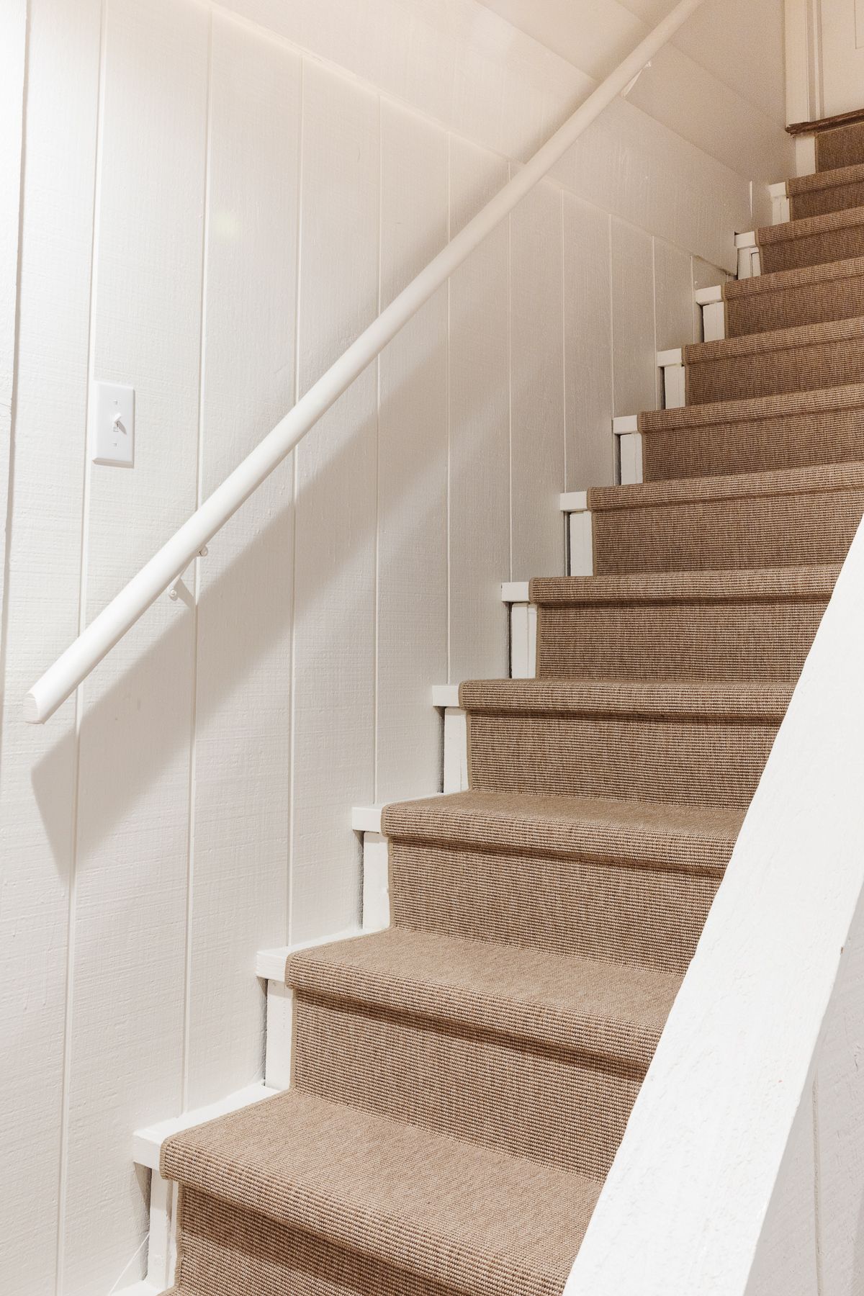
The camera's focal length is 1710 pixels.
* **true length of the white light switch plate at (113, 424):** 0.11 m
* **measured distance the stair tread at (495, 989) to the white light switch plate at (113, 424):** 0.88 m
